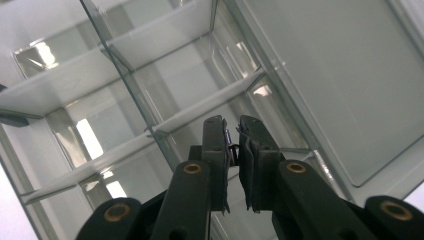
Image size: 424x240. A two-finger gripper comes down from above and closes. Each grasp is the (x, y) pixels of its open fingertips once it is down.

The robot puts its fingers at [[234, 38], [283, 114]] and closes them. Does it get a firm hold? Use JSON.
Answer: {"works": false, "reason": "off_balance"}

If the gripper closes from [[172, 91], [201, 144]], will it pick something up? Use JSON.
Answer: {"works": true}

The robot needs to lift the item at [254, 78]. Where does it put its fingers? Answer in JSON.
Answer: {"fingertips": [[134, 100], [183, 185]]}

